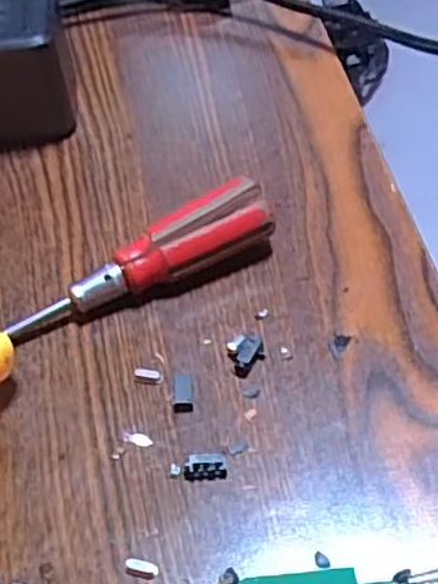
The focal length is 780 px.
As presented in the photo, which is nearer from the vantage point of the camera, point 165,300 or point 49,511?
point 49,511

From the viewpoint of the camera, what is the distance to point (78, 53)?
1.412ft

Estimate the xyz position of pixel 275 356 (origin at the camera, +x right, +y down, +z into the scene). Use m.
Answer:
(0.021, 0.024, 0.286)

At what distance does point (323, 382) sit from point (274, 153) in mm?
129

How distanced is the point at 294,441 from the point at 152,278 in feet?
0.281

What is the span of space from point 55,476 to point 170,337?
0.069 m

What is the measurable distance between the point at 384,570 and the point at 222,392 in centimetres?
8.6

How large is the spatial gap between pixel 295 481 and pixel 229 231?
10.4cm

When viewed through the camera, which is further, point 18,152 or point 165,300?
point 18,152

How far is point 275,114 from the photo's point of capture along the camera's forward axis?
38.3cm

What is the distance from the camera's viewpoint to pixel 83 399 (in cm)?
27.9

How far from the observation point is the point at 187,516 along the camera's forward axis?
244 millimetres

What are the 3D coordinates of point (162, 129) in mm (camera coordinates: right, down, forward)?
(-27, -75, 381)

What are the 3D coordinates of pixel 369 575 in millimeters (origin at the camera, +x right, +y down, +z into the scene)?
(46, 86, 225)

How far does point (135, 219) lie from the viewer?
13.44 inches

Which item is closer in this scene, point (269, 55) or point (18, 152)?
point (18, 152)

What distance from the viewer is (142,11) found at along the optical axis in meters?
0.449

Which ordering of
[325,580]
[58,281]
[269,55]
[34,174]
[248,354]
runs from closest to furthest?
[325,580] < [248,354] < [58,281] < [34,174] < [269,55]

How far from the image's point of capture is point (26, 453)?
0.265m

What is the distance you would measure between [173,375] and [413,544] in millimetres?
104

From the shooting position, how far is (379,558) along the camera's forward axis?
9.04 inches

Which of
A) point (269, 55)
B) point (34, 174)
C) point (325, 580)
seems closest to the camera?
point (325, 580)

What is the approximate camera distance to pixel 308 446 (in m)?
0.260
